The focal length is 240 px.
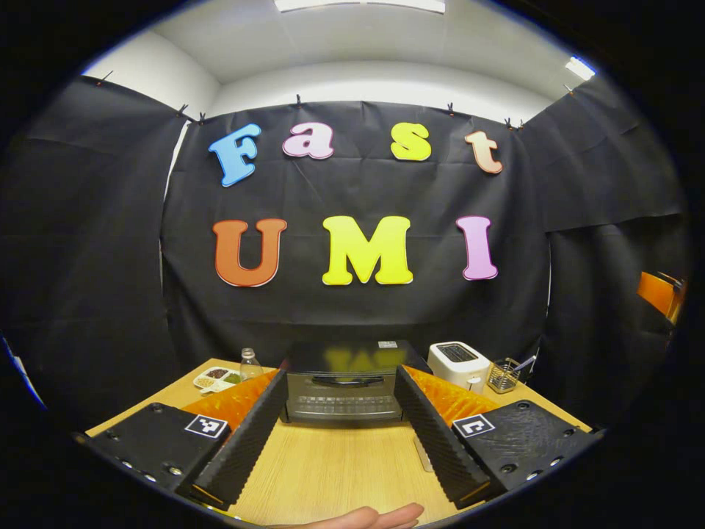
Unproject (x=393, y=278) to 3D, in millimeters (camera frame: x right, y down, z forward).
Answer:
(150, 59, 850)

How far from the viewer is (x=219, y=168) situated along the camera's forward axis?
2.767ft

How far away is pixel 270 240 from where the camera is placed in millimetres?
843

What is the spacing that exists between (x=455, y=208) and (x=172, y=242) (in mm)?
1188

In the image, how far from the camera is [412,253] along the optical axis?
861 mm

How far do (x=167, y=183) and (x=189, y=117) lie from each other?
44.8 centimetres

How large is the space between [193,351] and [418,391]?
41.26 inches

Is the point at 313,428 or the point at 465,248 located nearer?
the point at 313,428

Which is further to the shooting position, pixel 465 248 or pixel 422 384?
pixel 465 248

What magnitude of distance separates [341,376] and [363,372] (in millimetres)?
43

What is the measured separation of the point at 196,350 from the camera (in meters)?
0.783

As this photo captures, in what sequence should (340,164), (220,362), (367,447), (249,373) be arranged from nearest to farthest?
(367,447)
(249,373)
(220,362)
(340,164)

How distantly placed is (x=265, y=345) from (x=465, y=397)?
2.802 ft

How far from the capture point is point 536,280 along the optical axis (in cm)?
78.8

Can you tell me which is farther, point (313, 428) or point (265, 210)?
point (265, 210)

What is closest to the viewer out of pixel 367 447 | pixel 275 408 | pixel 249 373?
pixel 275 408

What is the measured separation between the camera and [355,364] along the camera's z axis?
0.438 metres

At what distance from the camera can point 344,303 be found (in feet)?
2.739

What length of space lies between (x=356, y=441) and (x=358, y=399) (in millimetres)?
119

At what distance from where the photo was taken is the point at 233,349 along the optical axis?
793mm

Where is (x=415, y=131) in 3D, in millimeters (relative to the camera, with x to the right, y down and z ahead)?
(299, -710, 908)

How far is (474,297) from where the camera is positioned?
839 mm

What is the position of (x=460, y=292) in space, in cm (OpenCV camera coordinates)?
(41.3, 12.1, 82.6)
